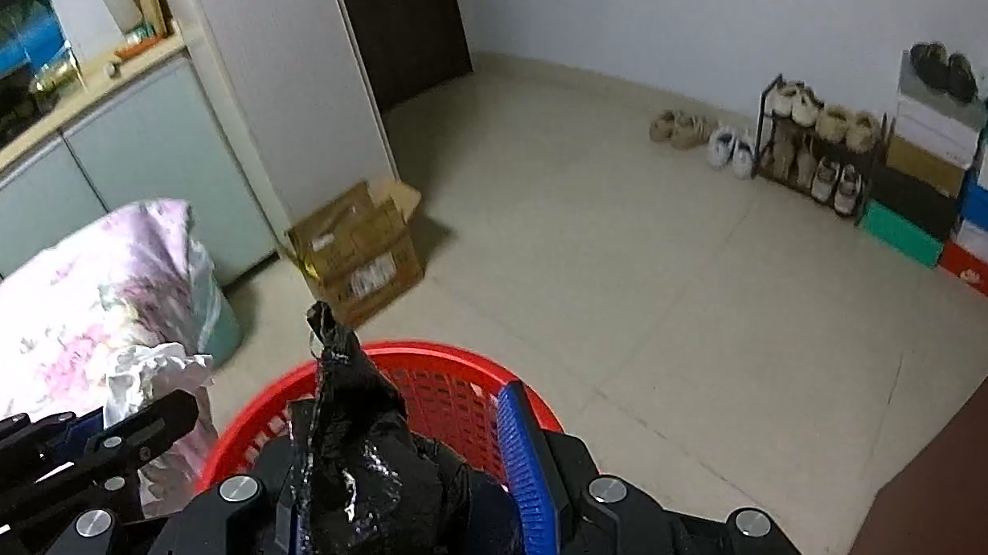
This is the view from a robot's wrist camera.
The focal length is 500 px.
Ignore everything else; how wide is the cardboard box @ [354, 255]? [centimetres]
Around 30.3 cm across.
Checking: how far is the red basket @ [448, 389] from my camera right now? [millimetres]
289 mm or so.
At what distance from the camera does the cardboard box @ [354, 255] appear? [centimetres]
Roughly 114.3 cm from the viewpoint.
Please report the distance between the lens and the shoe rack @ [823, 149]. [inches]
Somewhere near 41.5 in.
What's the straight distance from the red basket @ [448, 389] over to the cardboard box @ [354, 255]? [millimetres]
About 879 mm.
